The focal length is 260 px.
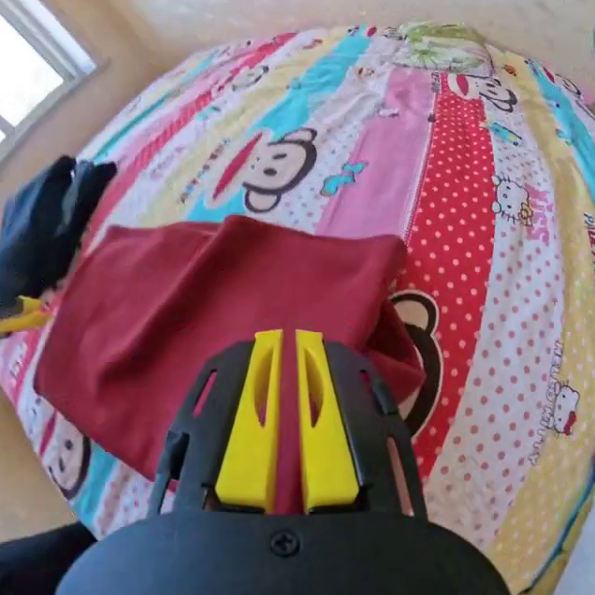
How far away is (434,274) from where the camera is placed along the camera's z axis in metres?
0.267

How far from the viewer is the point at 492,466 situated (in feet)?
0.574

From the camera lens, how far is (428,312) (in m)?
0.251

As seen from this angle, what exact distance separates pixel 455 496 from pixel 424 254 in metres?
0.248

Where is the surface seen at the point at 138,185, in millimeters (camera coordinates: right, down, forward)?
(-332, -253, 487)

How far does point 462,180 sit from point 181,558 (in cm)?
43.5

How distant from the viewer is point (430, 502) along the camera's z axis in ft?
0.575

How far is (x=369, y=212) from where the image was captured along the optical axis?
12.64 inches

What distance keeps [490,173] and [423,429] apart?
1.169ft

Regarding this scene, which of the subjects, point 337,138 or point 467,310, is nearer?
point 467,310

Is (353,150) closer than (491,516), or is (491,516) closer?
(491,516)

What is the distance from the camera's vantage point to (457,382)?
217mm

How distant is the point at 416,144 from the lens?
14.18 inches

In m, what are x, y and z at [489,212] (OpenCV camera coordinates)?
(0.242, -0.115, 0.280)

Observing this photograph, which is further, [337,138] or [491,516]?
[337,138]

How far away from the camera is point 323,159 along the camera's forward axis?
1.264ft

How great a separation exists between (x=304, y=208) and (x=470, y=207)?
0.710 feet

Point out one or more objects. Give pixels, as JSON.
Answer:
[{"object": "shirt", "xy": [210, 294]}]
